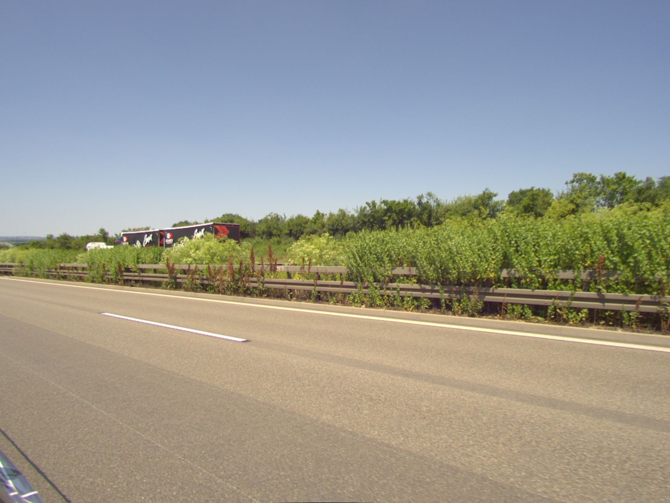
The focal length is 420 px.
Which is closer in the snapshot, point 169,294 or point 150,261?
point 169,294

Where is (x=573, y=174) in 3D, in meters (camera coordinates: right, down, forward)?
(18.31, -5.77, 32.43)

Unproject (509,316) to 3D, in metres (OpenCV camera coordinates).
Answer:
(3.79, 1.38, 9.18)

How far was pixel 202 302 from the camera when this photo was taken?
14.4 m

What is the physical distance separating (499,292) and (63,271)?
96.7 ft

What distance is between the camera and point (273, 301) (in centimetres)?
1318

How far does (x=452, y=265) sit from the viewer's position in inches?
386

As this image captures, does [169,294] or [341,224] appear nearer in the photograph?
[169,294]

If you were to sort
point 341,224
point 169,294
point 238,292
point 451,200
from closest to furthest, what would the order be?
point 238,292
point 169,294
point 451,200
point 341,224

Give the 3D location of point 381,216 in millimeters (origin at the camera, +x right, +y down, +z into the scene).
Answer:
(4691, -3507, 42631)

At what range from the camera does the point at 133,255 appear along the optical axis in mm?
20781

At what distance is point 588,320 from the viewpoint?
823cm

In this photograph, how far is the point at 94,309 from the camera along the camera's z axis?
486 inches

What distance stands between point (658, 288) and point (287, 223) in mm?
44813

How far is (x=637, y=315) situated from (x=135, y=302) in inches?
563

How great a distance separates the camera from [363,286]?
11155 mm

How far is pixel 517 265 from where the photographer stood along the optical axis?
9.45 meters

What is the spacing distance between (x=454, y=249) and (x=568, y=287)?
8.19ft

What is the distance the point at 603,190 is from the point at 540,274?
92.7 ft

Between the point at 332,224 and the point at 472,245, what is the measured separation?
36905mm

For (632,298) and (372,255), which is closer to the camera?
(632,298)

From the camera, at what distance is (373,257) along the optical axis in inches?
440

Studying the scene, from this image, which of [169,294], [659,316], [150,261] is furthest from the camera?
[150,261]
